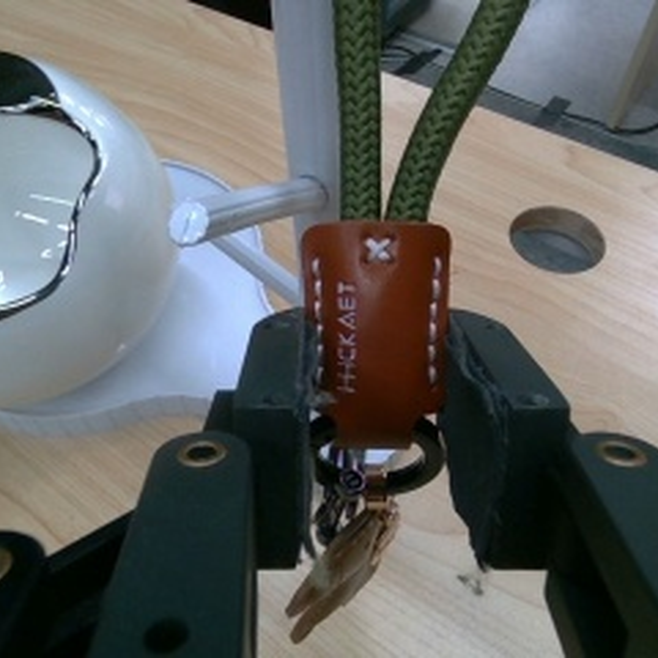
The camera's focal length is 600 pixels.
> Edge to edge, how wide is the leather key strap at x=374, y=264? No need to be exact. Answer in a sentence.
The width across the leather key strap at x=374, y=264 works out to 2cm.
